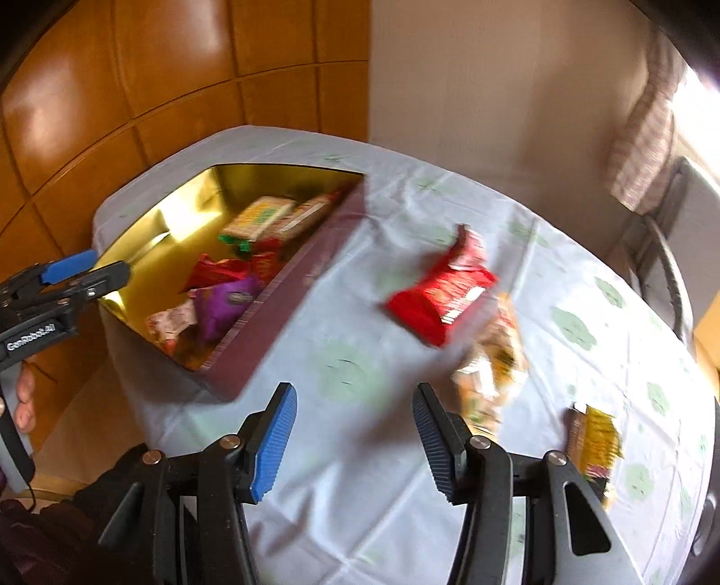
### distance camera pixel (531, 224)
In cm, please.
Roughly 33.3cm.

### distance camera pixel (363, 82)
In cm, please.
Roughly 105.1cm.

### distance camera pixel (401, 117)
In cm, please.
Roughly 115.5cm.

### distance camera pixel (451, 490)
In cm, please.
Roughly 6.4cm.

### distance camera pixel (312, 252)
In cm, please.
Roughly 22.8cm.

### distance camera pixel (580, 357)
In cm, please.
Roughly 21.1cm.

